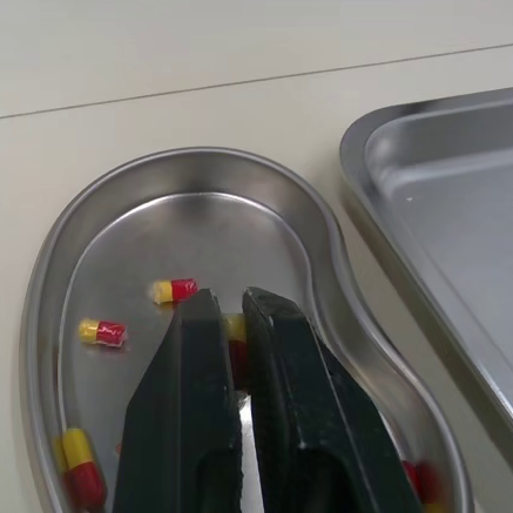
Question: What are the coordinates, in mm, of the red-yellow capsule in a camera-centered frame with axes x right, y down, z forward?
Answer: -30, 63, 129

